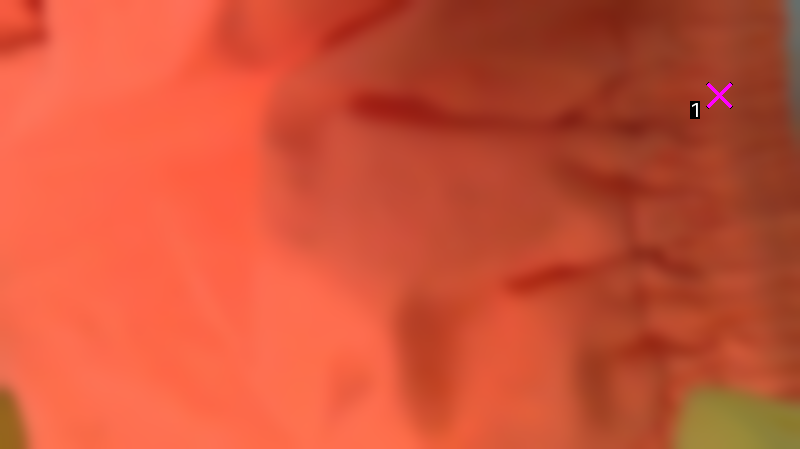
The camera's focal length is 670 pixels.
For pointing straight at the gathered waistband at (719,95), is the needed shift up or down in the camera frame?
Direction: up.
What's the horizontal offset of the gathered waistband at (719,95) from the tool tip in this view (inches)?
Estimate: 3.1 in right.
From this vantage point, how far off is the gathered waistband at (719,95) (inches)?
The camera is 5.4 in from the gathered waistband at (719,95).
